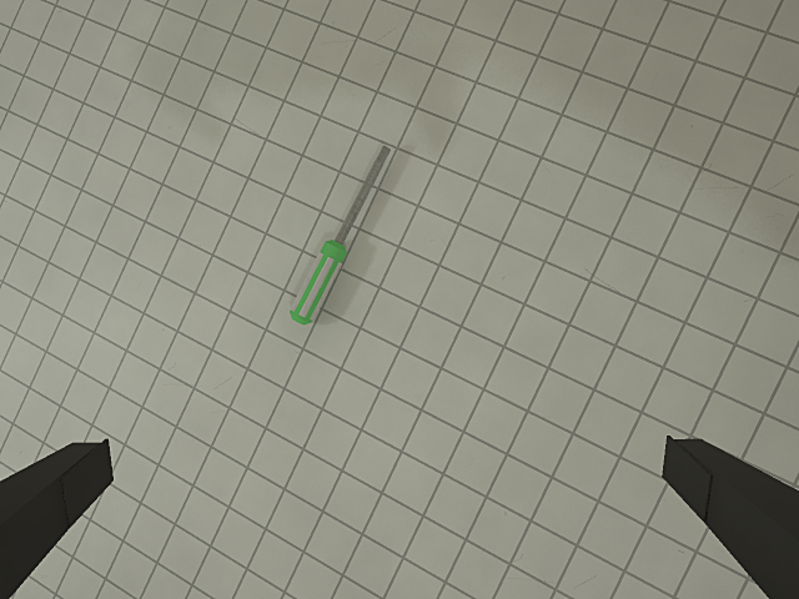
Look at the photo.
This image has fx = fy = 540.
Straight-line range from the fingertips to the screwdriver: 22.3cm.
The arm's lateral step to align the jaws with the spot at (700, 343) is 16.8cm to the right.
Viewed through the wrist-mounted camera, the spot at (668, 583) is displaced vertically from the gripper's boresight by 15.7cm down.
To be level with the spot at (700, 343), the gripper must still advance 18.1cm.
